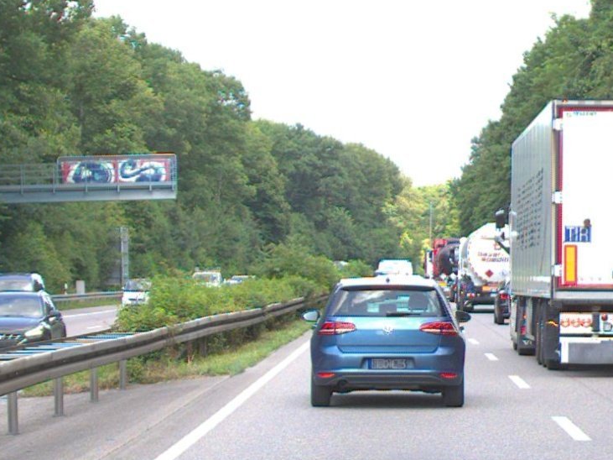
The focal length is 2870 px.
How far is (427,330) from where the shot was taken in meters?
30.7

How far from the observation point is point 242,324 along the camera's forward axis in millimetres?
50663

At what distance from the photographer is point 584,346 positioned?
43.0 meters

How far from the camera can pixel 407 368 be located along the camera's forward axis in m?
30.6
